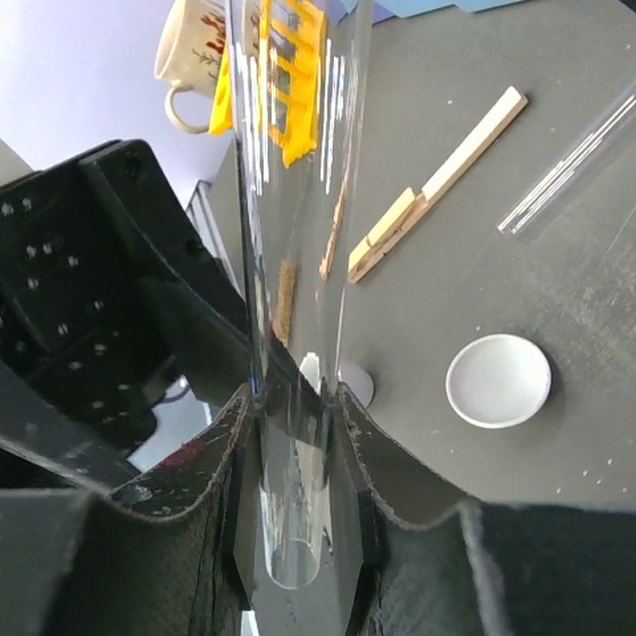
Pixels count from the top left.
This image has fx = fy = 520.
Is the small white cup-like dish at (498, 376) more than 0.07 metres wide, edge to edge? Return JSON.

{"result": false}

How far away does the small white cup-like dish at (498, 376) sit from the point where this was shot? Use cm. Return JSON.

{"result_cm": 27.5}

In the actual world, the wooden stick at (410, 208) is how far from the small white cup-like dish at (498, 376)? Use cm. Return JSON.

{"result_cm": 13.8}

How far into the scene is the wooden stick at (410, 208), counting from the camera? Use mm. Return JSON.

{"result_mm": 356}

